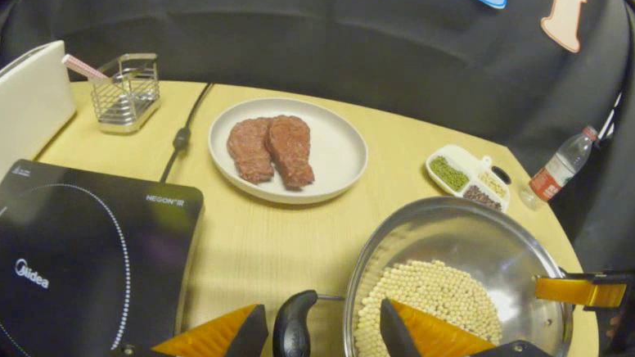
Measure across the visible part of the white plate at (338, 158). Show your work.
Actual size ≈ 21.8 cm
Edge pixels: (210, 151), (367, 151)
Apparent size = 367 - 210 = 157 px
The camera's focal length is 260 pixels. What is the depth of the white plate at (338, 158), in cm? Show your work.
Distance = focal length × actual size / apparent size = 260 × 21.8 / 157 = 36.1 cm
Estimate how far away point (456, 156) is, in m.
0.467
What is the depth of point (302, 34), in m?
0.420
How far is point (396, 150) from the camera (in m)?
0.462
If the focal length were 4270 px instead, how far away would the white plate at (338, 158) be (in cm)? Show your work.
Distance = focal length × actual size / apparent size = 4270 × 21.8 / 157 = 592.9 cm
